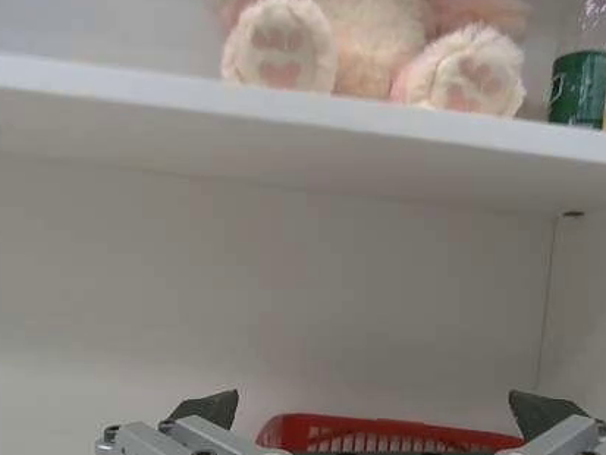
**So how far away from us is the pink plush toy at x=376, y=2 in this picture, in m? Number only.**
0.419

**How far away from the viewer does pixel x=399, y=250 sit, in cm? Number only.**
54.5

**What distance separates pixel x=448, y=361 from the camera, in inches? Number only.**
21.1

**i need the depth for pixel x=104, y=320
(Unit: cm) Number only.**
54.8

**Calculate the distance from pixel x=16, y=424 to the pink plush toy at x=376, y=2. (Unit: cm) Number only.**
48.7

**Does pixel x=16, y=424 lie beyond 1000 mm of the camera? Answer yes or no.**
no

